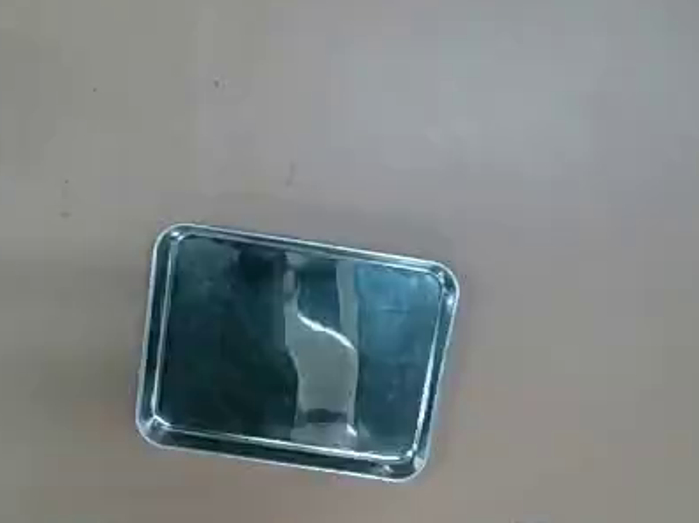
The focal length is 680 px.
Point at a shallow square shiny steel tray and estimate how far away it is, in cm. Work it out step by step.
Location: (293, 351)
Edges: (147, 331), (441, 374)
Size in the image = √((441 − 147)² + (374 − 331)²) = 297 px
True size ≈ 26.7 cm
Distance = focal length × true size / size in the image = 680 × 26.7 / 297 = 61.1 cm
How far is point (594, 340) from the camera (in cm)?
61.3
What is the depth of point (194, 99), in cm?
57.6
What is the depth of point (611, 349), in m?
0.61
